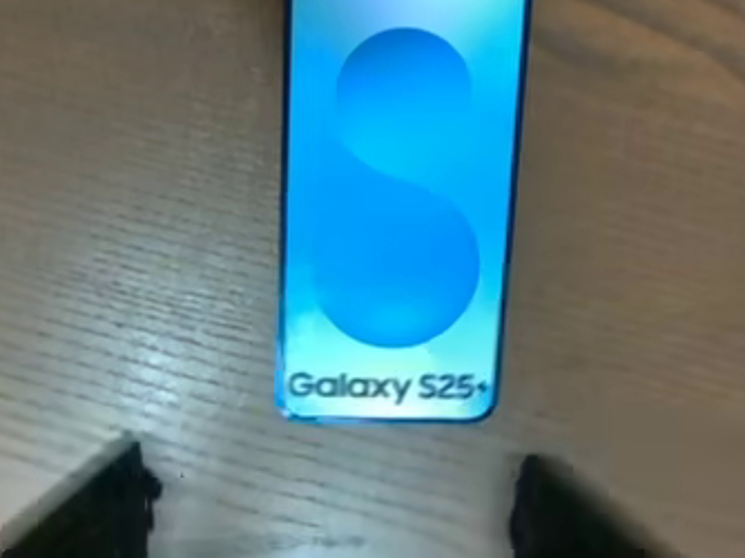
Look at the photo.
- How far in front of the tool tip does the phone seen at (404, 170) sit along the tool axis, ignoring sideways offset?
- 14.6cm in the pointing direction.
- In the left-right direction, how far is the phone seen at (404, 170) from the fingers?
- Best guess: 2.4cm right.
